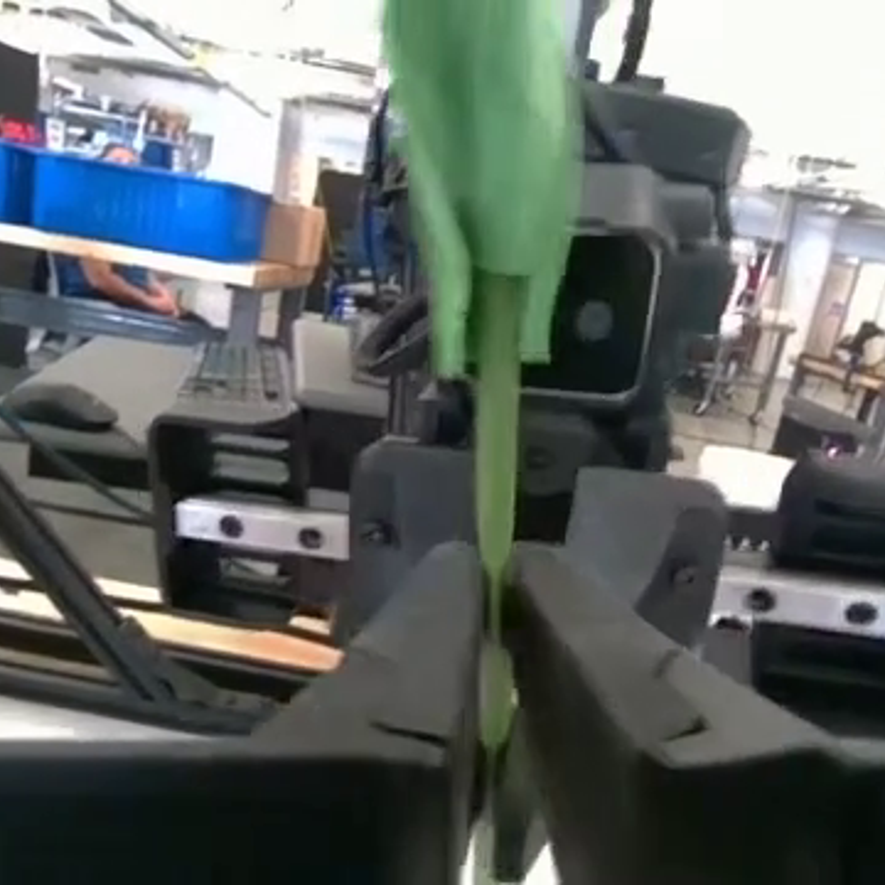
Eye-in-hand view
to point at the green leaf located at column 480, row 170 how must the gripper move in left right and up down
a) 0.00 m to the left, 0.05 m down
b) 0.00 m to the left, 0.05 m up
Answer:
b
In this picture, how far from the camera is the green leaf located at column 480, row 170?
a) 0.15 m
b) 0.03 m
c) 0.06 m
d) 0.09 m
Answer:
d
